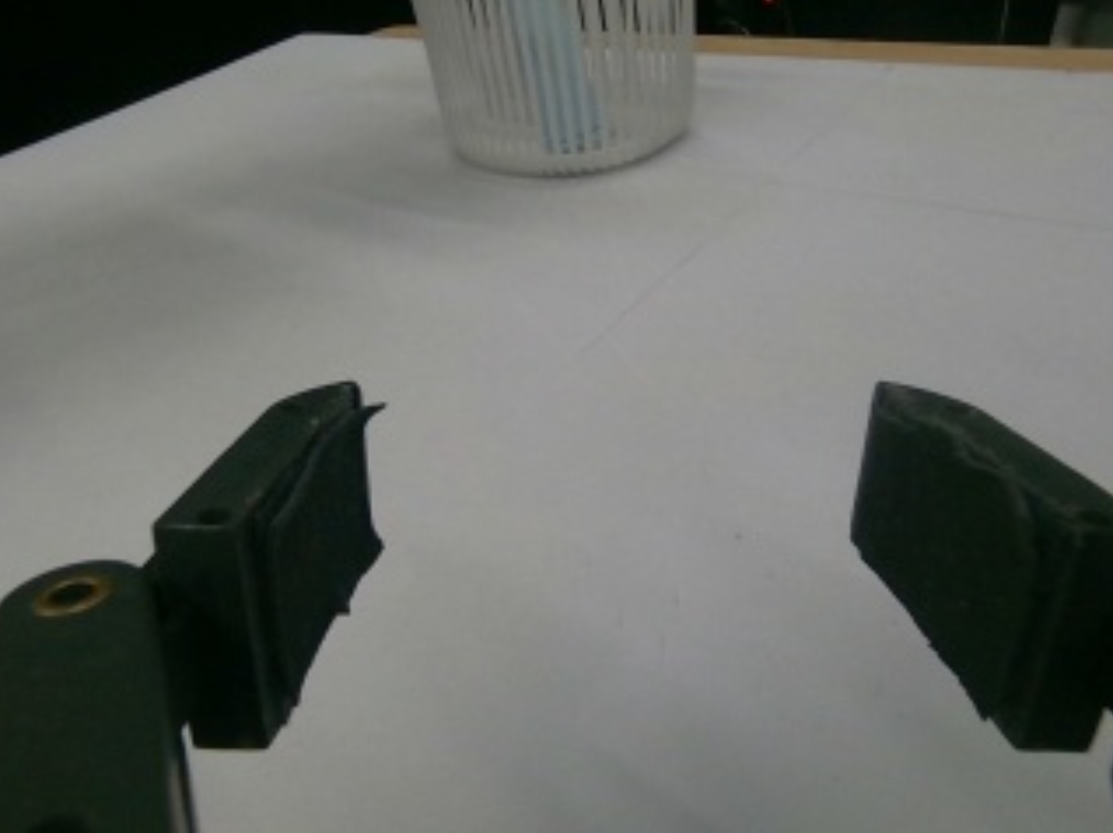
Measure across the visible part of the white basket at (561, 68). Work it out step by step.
Actual span ~ 11.6 cm
Edge pixels: (435, 84), (691, 84)
Span in pixels = 691 - 435 = 256 px
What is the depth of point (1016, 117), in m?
0.322
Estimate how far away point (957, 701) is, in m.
0.141
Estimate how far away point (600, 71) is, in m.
0.310
